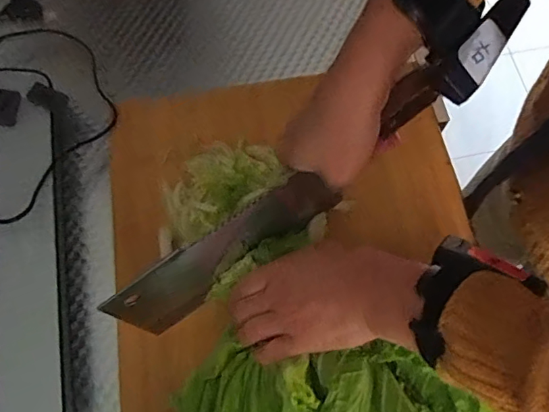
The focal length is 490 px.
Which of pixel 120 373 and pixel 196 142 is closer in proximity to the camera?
pixel 120 373

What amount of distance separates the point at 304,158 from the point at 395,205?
0.556 feet

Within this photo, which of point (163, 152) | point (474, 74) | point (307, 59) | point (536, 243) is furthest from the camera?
point (307, 59)

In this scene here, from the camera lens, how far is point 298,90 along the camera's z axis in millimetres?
498

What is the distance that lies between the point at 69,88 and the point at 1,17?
0.134 m

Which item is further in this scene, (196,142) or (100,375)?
(196,142)

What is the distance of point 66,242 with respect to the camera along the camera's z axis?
46.5cm

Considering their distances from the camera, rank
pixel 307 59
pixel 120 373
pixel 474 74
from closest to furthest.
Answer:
1. pixel 474 74
2. pixel 120 373
3. pixel 307 59

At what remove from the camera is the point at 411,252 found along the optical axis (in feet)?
1.495

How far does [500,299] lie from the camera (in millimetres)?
258

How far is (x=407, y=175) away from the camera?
471 millimetres

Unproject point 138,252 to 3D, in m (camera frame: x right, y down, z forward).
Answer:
(-0.127, 0.043, 0.463)

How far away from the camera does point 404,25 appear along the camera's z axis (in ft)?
0.932

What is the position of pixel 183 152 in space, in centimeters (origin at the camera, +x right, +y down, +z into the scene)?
(-8.8, -5.2, 47.6)

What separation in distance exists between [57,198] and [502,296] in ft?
1.292

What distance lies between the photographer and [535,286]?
305 mm

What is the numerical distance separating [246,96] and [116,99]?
13.5 cm

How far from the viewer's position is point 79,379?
41.7 centimetres

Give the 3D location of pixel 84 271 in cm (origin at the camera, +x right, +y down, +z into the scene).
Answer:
(-17.4, 6.0, 45.5)

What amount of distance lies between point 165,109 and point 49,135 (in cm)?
11.5

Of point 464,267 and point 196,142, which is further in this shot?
point 196,142

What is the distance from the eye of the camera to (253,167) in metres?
0.426

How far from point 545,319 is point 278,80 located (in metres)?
0.349
